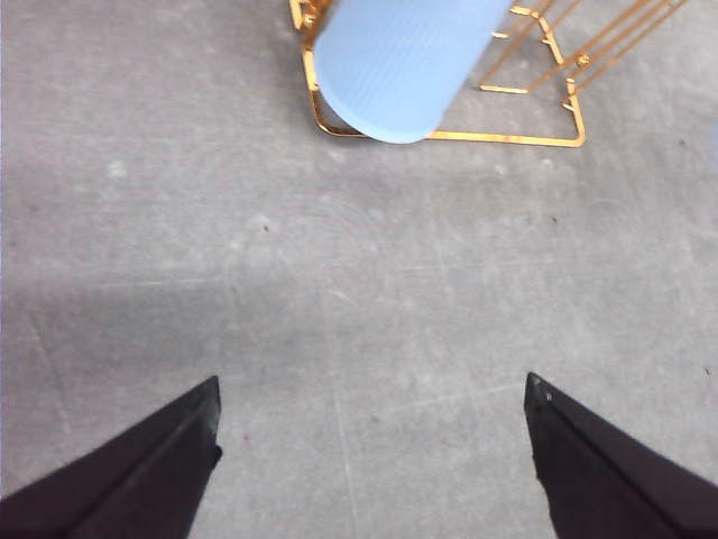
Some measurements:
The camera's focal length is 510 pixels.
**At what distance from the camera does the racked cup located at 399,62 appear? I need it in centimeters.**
Maybe 24.9 cm.

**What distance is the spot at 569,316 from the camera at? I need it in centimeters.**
Roughly 35.8 cm from the viewpoint.

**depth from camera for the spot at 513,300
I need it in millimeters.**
Its depth is about 343 mm.

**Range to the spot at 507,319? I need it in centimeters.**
About 33.6 cm from the camera.

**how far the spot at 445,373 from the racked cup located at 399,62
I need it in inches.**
Straight line: 6.9 in.

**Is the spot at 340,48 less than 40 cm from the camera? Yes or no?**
yes

